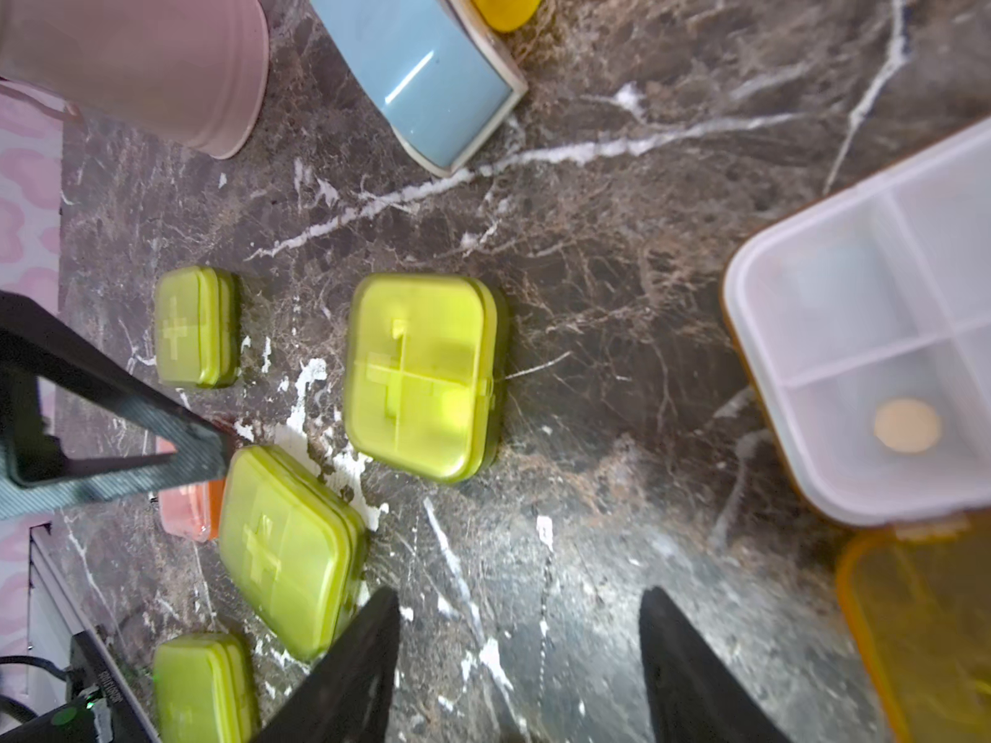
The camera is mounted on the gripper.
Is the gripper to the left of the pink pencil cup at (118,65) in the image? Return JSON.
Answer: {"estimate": false}
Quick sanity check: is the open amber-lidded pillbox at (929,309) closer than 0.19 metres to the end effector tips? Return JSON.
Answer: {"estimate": true}
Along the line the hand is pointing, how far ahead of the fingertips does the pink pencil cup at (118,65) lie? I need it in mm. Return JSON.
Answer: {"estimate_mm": 177}
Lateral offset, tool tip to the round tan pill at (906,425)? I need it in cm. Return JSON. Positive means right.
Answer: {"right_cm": 8.0}
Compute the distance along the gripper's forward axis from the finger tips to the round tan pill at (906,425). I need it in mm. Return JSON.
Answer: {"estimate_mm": 11}
